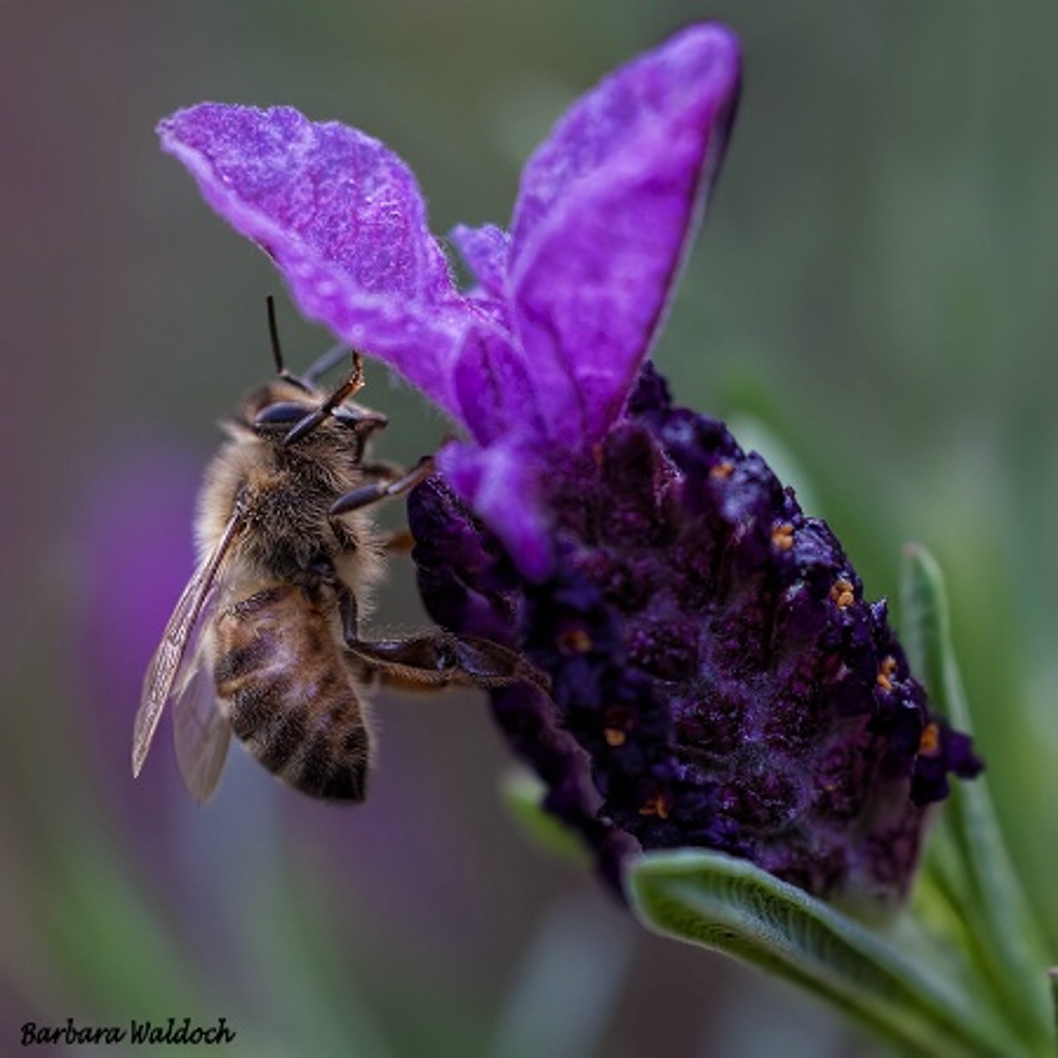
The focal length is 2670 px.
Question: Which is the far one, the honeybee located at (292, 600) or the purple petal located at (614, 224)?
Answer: the honeybee

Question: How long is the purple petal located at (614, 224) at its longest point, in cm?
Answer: 1.2 cm

